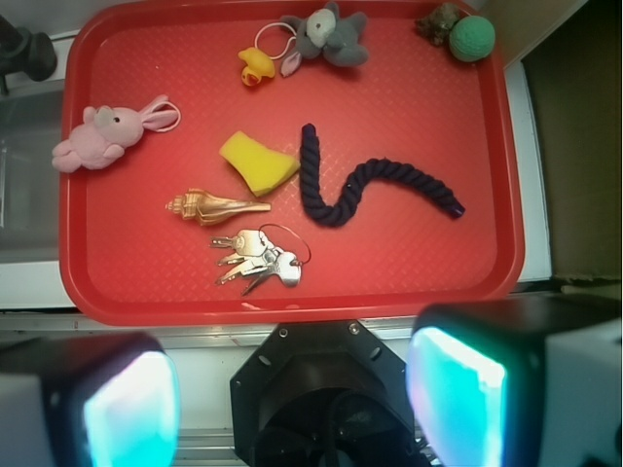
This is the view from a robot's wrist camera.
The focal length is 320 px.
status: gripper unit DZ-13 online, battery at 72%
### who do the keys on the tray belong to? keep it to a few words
can't tell from the photo

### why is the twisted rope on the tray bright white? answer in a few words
it's not white, it's dark navy

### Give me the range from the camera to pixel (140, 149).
11.5 inches.

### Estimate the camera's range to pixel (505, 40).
Close to 10.6 inches.

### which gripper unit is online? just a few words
unit DZ-13

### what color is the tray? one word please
red

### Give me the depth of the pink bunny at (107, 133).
The depth is 10.4 inches.

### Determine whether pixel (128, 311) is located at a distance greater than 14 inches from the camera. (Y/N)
N.

